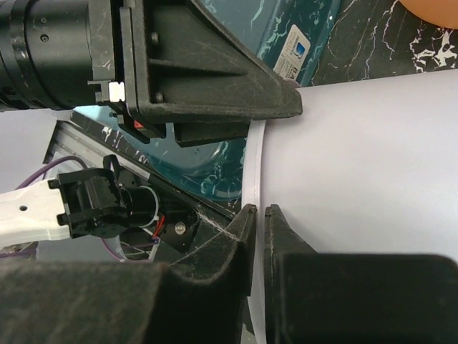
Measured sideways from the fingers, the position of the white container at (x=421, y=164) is 7 cm right.
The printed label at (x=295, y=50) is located 29 cm from the end effector's fingertips.
